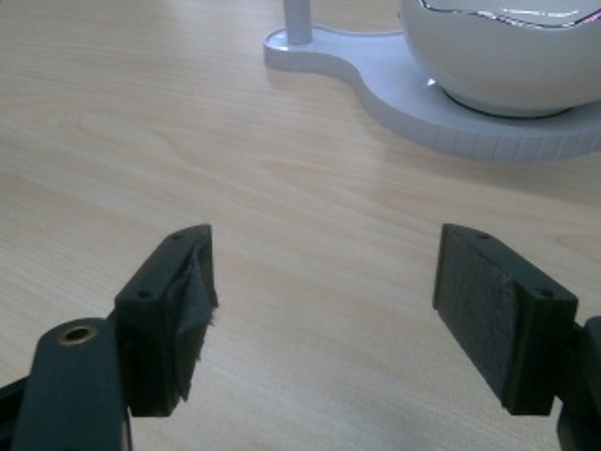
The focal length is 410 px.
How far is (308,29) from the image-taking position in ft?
1.006

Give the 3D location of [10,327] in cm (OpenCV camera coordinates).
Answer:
(-12.1, 4.3, 16.5)

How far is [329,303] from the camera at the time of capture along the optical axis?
0.163m

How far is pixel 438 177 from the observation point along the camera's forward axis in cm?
20.9

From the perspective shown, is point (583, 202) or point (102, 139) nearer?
point (583, 202)

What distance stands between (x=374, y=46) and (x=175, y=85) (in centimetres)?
14.9

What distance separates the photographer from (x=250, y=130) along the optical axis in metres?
0.252

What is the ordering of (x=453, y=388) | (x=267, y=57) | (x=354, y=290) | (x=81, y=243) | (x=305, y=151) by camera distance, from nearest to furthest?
1. (x=453, y=388)
2. (x=354, y=290)
3. (x=81, y=243)
4. (x=305, y=151)
5. (x=267, y=57)

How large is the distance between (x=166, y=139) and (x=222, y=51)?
126mm

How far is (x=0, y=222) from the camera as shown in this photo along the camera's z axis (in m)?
0.211

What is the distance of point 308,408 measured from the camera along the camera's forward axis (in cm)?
13.5

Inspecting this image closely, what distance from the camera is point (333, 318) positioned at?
15.8cm

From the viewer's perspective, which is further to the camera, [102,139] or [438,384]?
[102,139]

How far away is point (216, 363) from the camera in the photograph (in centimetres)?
14.8

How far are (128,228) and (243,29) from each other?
24.7 centimetres

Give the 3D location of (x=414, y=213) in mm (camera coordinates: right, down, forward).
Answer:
(53, -6, 193)

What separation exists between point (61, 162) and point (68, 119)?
0.055 meters

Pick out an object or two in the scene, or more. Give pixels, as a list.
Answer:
- bowl [538, 47]
